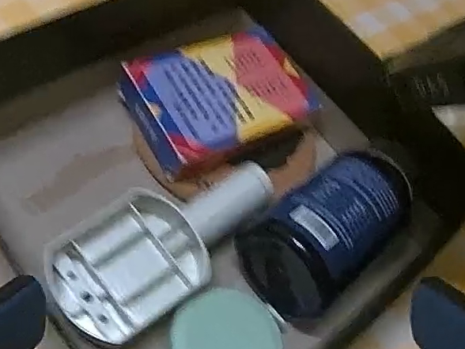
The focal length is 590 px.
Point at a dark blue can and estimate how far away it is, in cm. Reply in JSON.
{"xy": [306, 252], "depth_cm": 23.1}
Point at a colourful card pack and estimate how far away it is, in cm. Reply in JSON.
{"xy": [200, 101], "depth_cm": 28.8}
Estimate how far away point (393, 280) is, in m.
0.273
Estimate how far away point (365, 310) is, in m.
0.267
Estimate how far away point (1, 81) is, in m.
0.247
